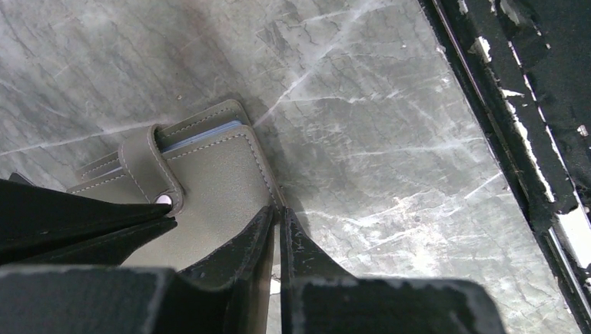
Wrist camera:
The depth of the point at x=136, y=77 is 15.8 cm.
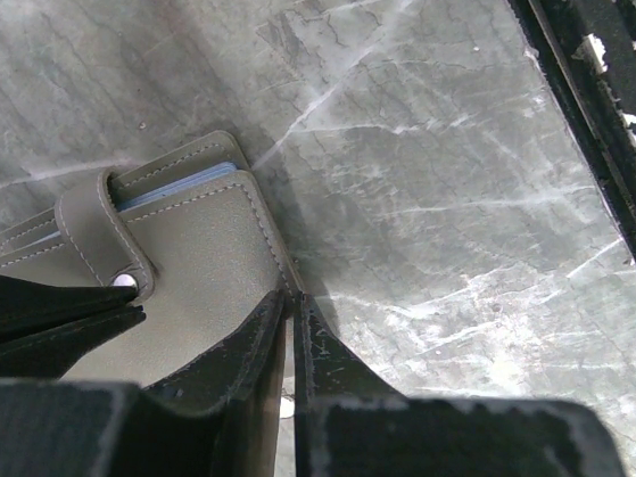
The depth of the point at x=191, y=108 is 15.1 cm.
